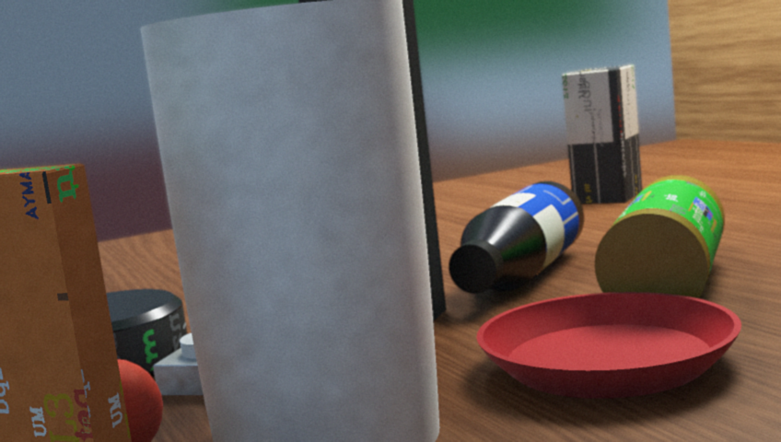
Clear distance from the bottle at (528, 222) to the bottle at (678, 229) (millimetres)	42
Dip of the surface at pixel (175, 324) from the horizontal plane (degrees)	90
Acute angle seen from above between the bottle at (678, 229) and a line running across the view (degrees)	67
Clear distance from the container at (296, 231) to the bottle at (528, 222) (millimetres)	135
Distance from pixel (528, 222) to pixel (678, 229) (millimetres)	115
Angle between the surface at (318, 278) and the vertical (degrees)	1
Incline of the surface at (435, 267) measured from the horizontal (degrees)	90
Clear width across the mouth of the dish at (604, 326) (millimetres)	115
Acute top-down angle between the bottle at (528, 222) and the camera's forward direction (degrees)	27
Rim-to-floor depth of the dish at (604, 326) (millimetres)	14
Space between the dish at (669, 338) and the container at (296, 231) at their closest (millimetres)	33
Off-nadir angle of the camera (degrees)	80
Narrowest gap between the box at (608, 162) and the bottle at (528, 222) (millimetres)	190
